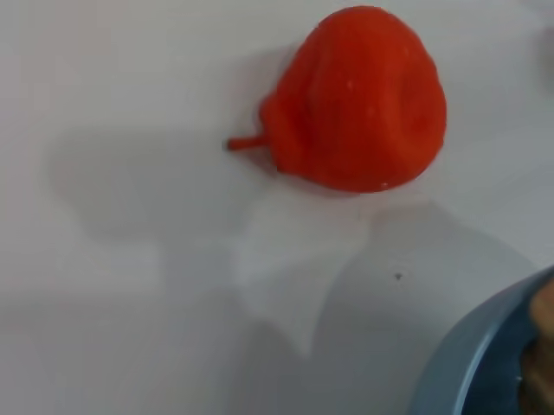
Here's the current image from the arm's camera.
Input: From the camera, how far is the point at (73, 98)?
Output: 9.9 inches
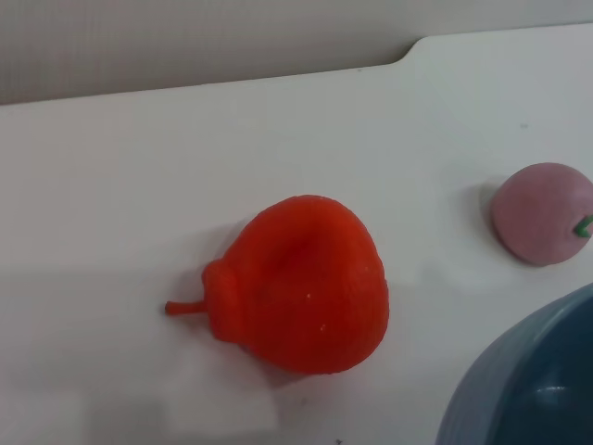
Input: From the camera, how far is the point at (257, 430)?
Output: 10.1 inches
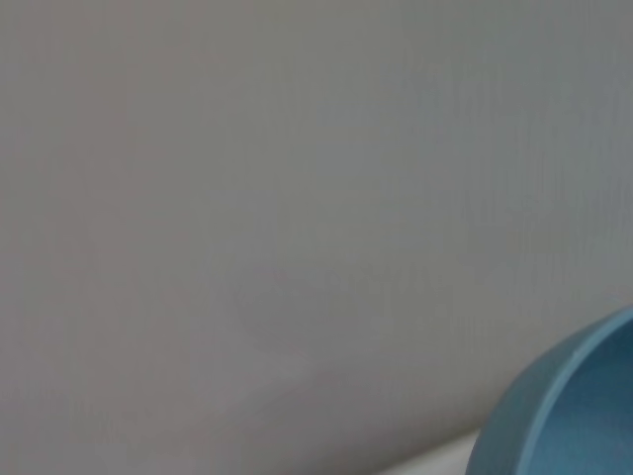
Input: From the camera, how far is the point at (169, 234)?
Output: 10.8 inches
